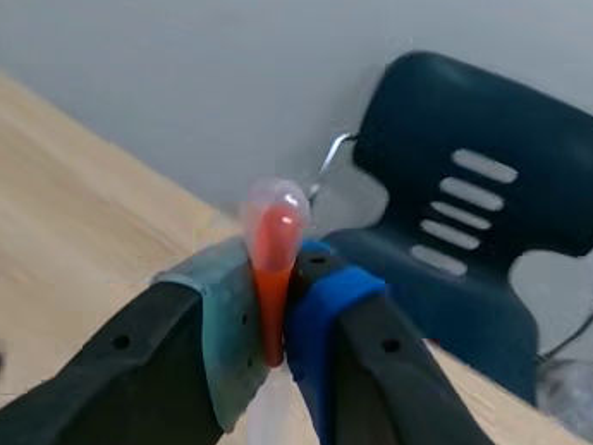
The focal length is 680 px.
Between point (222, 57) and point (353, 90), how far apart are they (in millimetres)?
235

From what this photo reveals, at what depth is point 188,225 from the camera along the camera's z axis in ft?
2.079

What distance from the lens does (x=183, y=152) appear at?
1263 millimetres

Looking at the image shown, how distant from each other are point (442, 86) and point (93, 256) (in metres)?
0.726

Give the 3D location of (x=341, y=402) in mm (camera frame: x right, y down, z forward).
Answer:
(7, 27, 98)

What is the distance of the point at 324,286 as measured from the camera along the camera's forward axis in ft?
0.341

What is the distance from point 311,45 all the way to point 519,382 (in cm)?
66.0

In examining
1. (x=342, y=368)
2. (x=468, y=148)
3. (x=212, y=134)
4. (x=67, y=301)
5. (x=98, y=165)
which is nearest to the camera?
(x=342, y=368)

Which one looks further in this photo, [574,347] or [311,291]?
[574,347]

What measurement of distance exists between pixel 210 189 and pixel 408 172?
38.6cm

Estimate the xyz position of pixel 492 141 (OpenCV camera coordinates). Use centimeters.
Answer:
(32.9, -13.5, 111.5)

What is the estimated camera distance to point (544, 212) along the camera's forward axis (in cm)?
112.1

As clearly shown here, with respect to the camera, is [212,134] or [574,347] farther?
[574,347]

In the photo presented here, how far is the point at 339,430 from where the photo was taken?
10.1 centimetres

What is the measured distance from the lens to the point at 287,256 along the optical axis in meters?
0.114

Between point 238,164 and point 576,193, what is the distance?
0.608 meters

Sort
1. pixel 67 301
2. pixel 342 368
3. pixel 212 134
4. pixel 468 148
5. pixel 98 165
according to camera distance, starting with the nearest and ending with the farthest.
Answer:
pixel 342 368 → pixel 67 301 → pixel 98 165 → pixel 468 148 → pixel 212 134

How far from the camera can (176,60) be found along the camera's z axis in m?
1.163

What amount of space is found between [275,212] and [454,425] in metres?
0.050

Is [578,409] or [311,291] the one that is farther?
[578,409]

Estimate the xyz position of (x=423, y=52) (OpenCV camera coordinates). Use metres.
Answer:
(0.213, -0.283, 1.122)

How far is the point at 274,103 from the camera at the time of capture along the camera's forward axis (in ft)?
4.013

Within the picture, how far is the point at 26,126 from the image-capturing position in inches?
27.65
